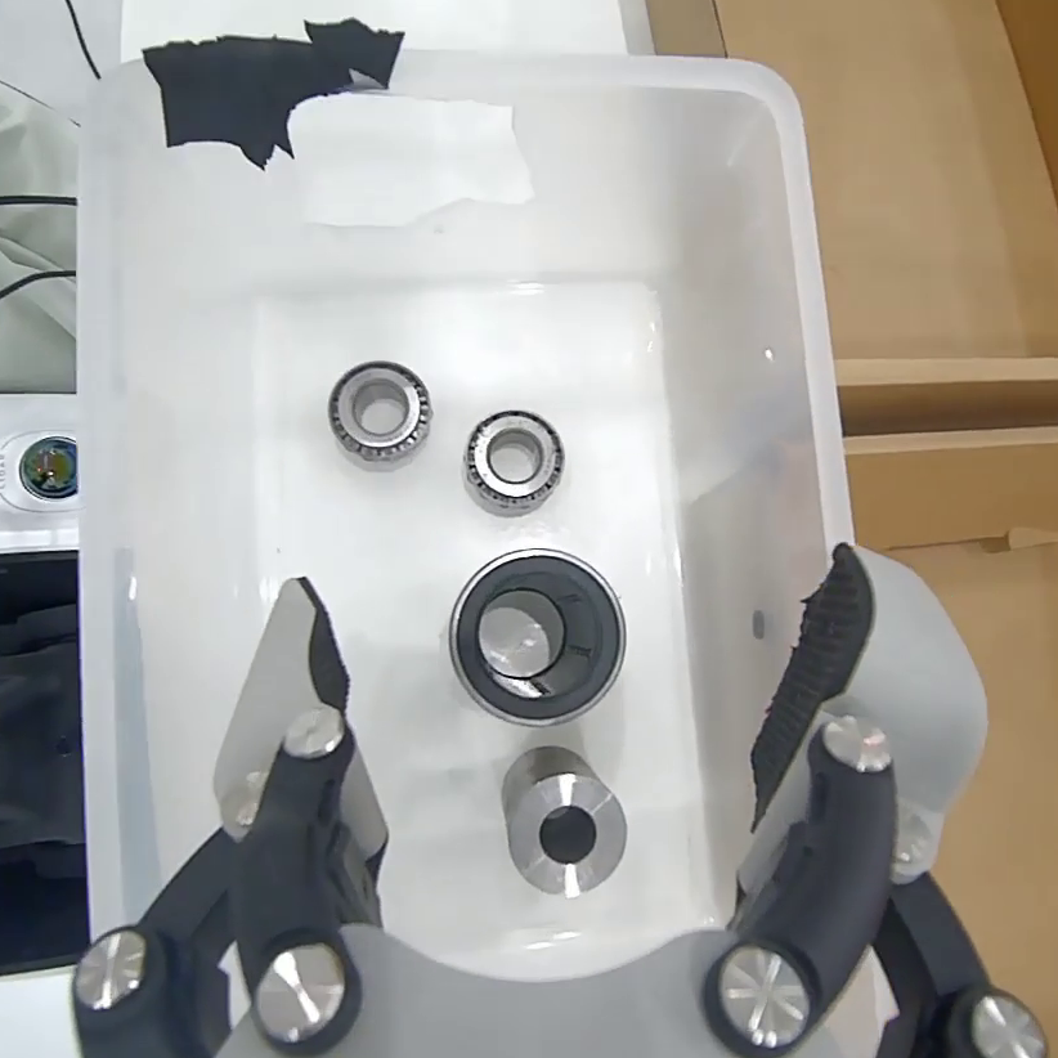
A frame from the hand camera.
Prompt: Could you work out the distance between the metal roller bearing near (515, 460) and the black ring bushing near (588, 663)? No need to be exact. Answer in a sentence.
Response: Measured in 3D, the distance from the metal roller bearing near (515, 460) to the black ring bushing near (588, 663) is 0.10 m.

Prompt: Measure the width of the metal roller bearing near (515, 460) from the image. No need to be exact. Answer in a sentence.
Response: A grasp on the metal roller bearing near (515, 460) requires a jaw opening of about 0.04 m.

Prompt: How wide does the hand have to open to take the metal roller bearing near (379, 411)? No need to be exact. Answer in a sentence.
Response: Measured across, the metal roller bearing near (379, 411) comes to 0.04 m.

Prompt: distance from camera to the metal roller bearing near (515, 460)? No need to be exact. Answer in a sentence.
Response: The camera's distance to the metal roller bearing near (515, 460) comes out to 0.25 m.

